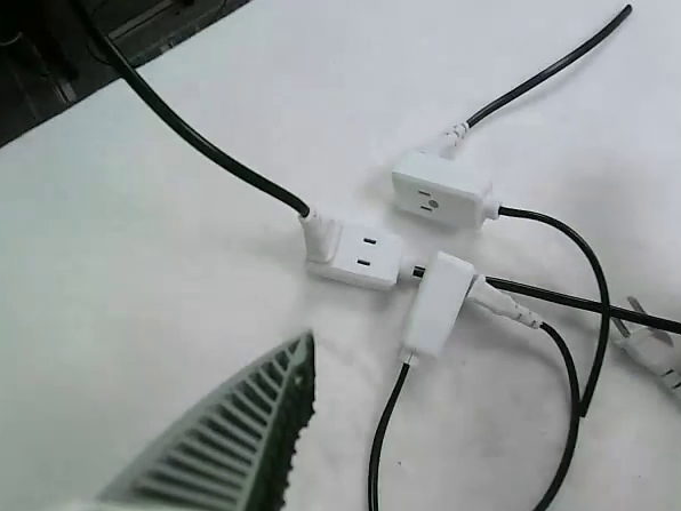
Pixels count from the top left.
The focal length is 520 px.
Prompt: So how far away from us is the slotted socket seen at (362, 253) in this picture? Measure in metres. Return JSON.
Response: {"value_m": 0.256}

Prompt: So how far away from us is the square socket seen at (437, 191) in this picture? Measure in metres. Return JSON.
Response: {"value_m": 0.251}

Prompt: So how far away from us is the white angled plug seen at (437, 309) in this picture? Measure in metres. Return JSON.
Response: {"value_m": 0.245}

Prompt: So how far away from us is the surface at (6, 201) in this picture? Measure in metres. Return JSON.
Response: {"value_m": 0.285}

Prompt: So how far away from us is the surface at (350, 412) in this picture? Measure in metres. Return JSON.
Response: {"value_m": 0.255}

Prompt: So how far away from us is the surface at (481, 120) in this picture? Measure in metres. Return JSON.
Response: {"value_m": 0.277}

